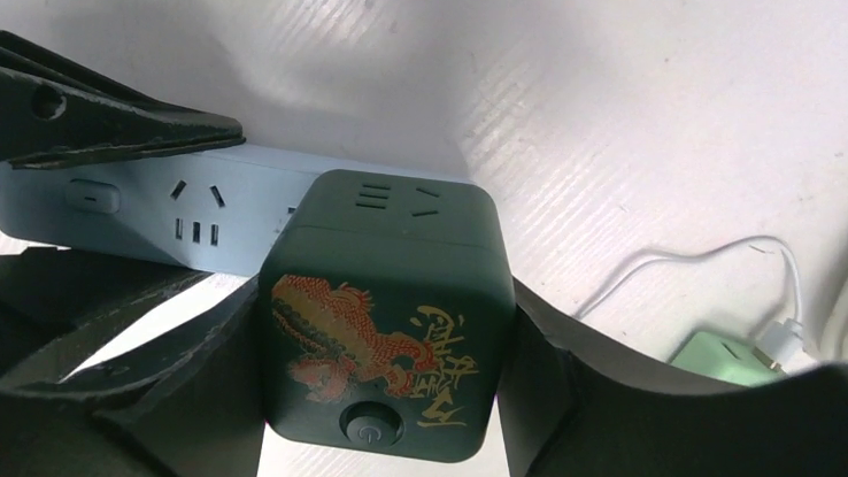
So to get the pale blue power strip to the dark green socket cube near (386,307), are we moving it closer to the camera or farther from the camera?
closer
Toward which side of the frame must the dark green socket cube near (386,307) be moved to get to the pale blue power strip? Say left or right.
left
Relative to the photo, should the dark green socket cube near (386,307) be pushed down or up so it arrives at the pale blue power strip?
up
